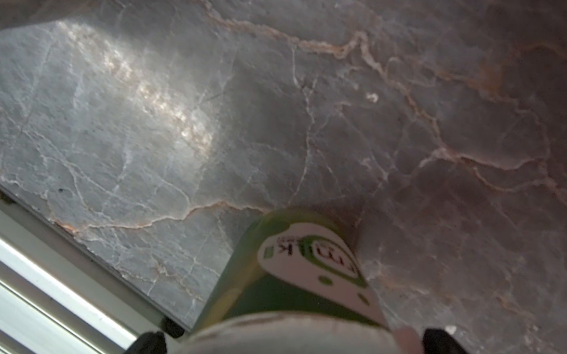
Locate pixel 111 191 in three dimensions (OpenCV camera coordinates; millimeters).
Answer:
(-65, 5, 134)

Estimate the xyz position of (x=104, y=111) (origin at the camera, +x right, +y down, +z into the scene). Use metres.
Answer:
(-0.063, -0.022, 0.124)

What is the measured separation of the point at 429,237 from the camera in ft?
0.452

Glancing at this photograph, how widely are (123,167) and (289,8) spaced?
0.080m

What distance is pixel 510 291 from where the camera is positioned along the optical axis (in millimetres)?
146

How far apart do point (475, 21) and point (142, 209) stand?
13.3 centimetres

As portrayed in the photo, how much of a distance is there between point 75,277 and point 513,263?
18.1 cm

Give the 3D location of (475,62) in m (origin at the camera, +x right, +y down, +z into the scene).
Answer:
(0.065, -0.036, 0.114)

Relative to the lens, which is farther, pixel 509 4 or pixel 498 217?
pixel 498 217

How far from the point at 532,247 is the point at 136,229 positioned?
0.156m

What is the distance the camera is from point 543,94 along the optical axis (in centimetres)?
11.7

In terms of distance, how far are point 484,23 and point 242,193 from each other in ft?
0.325

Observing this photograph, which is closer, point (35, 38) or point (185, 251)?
point (35, 38)

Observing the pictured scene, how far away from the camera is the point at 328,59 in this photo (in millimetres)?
115

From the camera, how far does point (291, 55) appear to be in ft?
0.379

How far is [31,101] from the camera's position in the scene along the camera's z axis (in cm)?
12.3

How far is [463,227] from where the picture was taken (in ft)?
0.446

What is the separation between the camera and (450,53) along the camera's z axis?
4.48 inches

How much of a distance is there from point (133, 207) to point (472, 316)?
145mm

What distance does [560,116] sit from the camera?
0.120 m
